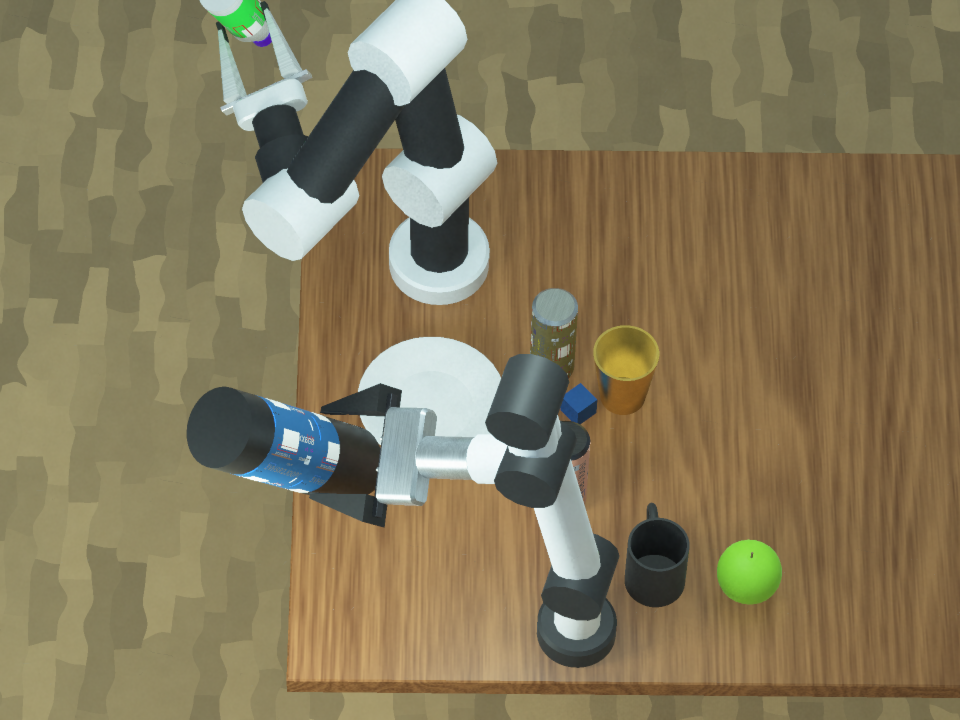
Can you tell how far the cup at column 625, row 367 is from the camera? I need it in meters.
4.40 metres.

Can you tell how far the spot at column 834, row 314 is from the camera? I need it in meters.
4.47 metres.

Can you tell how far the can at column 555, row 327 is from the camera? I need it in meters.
4.30 metres.

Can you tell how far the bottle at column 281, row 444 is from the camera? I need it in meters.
3.98 metres.

